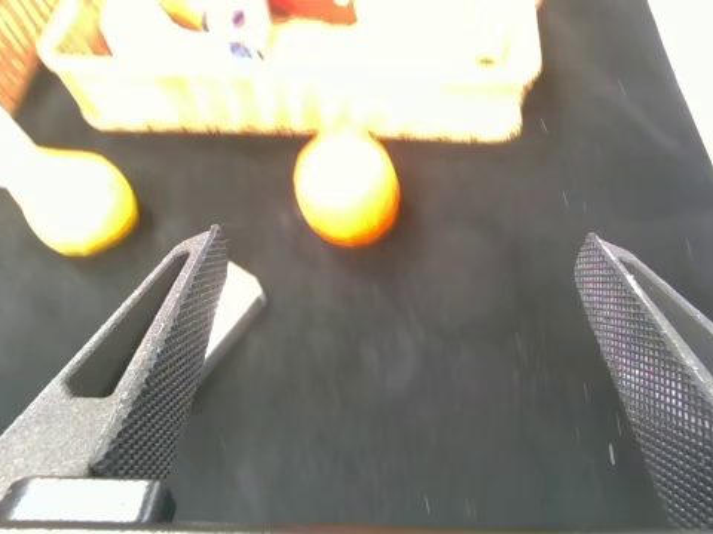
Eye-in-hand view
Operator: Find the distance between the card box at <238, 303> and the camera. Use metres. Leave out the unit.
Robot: 0.329
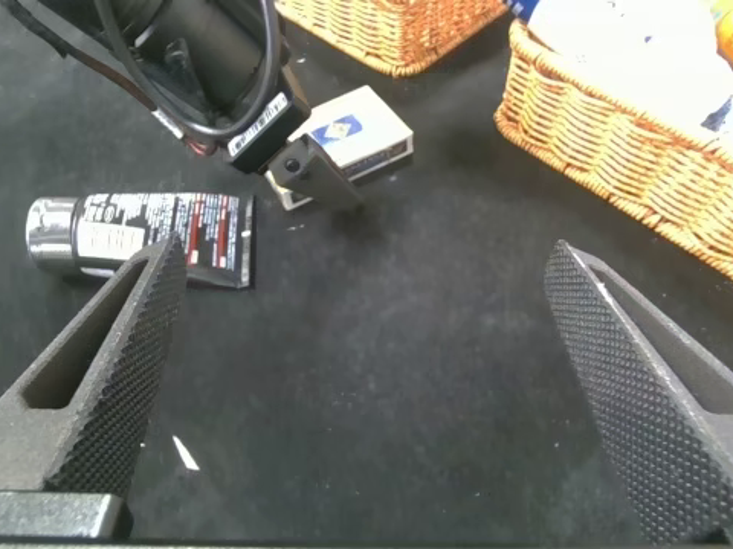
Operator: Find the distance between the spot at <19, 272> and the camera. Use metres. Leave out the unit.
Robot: 0.308
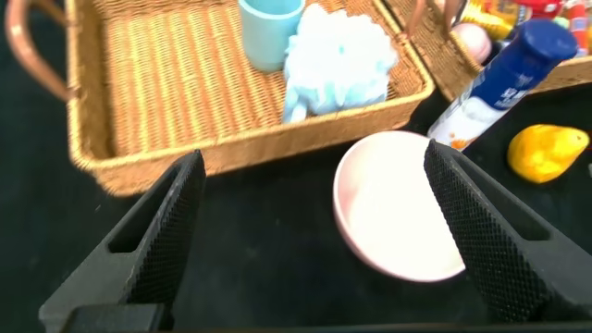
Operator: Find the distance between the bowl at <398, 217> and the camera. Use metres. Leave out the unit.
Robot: 0.338
